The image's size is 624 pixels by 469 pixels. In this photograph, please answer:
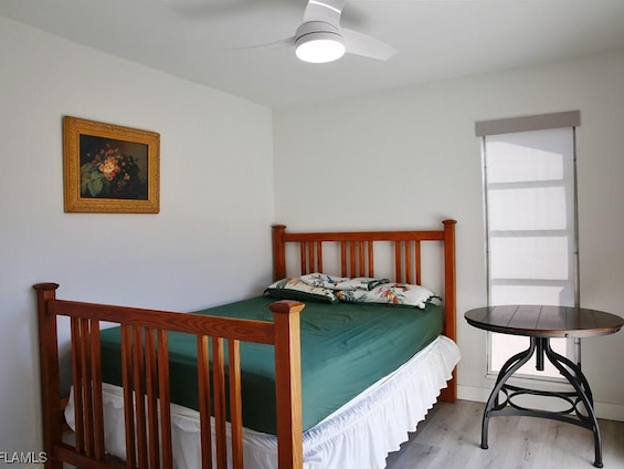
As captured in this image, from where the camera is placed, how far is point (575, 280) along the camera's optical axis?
9.70 ft

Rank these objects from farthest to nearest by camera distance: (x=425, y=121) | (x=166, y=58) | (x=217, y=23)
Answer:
1. (x=425, y=121)
2. (x=166, y=58)
3. (x=217, y=23)

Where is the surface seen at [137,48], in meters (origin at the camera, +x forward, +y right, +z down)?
(2.71, -1.01, -1.08)

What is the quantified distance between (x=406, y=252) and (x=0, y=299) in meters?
2.54

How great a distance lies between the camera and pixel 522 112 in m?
3.10

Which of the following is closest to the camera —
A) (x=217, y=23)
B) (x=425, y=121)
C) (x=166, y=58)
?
(x=217, y=23)

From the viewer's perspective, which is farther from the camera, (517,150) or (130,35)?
(517,150)

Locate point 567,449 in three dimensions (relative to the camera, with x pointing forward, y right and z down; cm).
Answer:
(250, 140, 118)

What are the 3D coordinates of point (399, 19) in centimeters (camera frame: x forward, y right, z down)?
(236, 45, -110)

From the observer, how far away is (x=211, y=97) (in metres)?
3.51

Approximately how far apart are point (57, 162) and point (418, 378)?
2289 mm

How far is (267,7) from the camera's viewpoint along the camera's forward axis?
223 cm

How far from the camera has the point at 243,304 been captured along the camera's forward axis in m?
3.38

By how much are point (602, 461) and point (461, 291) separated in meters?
1.30

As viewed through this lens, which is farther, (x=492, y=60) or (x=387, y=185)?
(x=387, y=185)

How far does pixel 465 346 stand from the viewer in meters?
3.31

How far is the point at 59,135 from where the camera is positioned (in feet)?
8.25

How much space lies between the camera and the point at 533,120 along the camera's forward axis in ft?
9.98

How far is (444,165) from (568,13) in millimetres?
1258

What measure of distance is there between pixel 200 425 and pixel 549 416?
6.24 ft

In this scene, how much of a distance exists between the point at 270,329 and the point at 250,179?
2441 mm

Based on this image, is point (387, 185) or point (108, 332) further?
point (387, 185)

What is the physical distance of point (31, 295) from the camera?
2.39 meters
